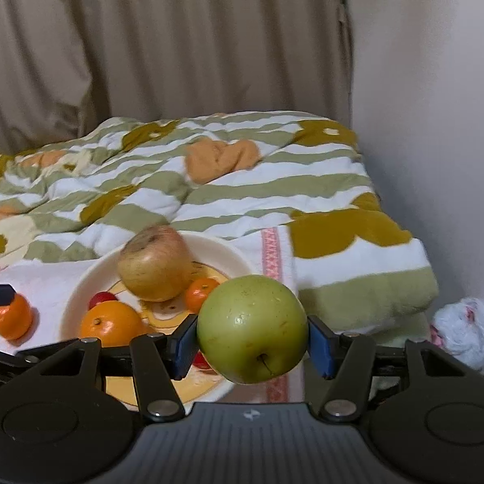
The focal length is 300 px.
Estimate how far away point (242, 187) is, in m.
0.764
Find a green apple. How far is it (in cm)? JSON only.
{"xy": [253, 329], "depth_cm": 11.3}
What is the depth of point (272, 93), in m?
1.242
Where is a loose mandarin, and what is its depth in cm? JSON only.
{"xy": [10, 318], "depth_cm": 24.5}
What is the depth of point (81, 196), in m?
0.779
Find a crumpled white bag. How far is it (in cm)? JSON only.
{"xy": [463, 330], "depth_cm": 48.6}
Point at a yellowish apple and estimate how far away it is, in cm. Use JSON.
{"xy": [155, 268], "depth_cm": 24.7}
